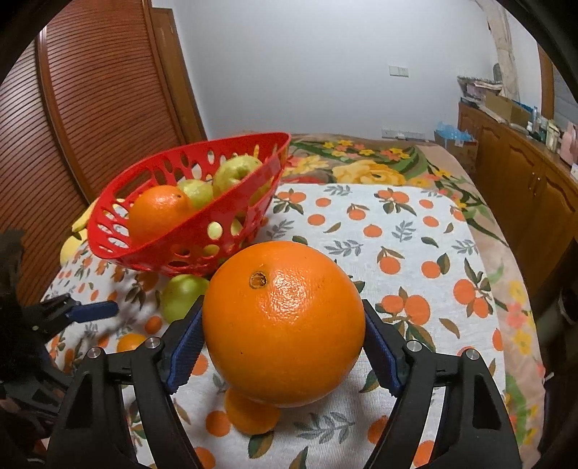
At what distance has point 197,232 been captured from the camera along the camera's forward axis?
13.2 cm

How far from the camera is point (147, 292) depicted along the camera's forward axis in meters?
0.22

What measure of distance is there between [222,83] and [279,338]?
2.37m

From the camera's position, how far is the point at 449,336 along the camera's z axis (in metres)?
0.12

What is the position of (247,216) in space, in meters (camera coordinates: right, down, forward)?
(-0.027, -0.017, 0.167)

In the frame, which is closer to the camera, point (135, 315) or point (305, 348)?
point (305, 348)

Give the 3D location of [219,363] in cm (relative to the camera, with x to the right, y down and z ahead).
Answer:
(-2.7, 5.3, 8.1)

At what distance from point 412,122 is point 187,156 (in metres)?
2.05

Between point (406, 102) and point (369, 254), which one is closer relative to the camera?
point (369, 254)

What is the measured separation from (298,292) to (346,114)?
2.08 meters

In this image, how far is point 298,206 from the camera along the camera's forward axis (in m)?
0.28

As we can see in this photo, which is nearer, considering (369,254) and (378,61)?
(369,254)

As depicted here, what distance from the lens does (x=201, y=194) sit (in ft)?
0.84

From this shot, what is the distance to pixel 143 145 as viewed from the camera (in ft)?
3.00

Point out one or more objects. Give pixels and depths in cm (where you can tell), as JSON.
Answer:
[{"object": "slatted wooden door", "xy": [91, 109]}, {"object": "small orange", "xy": [252, 414], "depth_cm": 9.5}, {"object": "basket", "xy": [180, 231], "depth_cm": 12.2}]

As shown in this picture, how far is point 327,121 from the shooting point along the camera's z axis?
5.979ft

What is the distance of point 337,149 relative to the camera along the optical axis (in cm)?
108.6

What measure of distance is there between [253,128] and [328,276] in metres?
2.29
